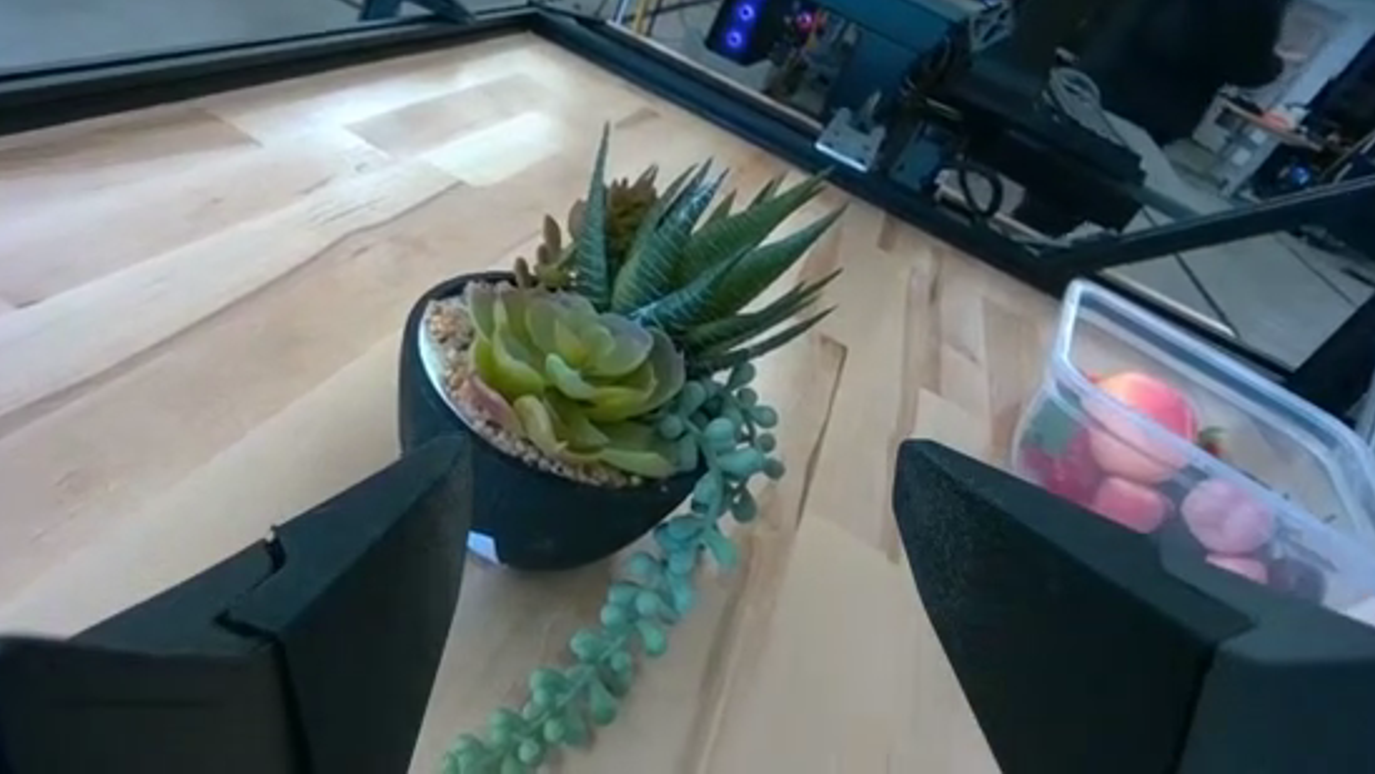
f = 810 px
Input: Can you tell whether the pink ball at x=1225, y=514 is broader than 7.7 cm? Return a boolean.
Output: false
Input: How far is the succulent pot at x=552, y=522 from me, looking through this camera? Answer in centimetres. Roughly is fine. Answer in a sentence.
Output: Measured from the camera, the succulent pot at x=552, y=522 is 22 cm away.
